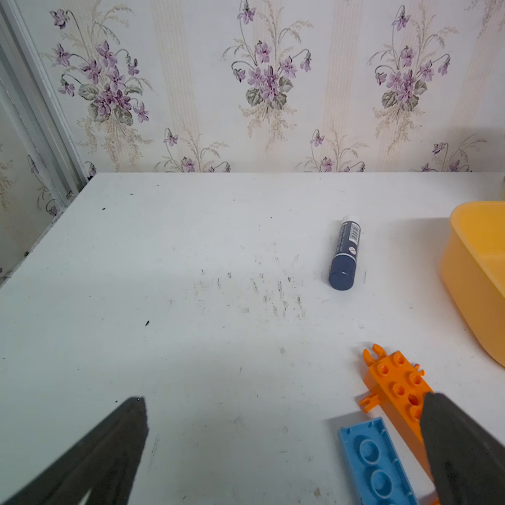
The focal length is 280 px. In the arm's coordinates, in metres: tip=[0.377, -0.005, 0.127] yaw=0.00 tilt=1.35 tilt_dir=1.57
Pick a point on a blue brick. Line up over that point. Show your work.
Blue brick: at (377, 472)
Where the gripper would land: below the image
Error right in the image ~ 0.057 m
Error up in the image ~ 0.013 m
Image right, in the arm's axes = (cos(yaw), sin(yaw)) = (cos(0.00), sin(0.00)) = (1.000, 0.000)
Image up, in the arm's axes = (-sin(yaw), cos(yaw)) = (0.000, 1.000)
Move = error right * image right + error up * image up = 0.057 * (1.000, 0.000) + 0.013 * (0.000, 1.000) = (0.057, 0.013) m
Goal = tip + move = (0.377, -0.005) + (0.057, 0.013) = (0.434, 0.008) m
Distance to move = sqrt(0.057**2 + 0.013**2) = 0.058 m
Already lined up (within 0.02 m)? 0.058 >= 0.02, so no
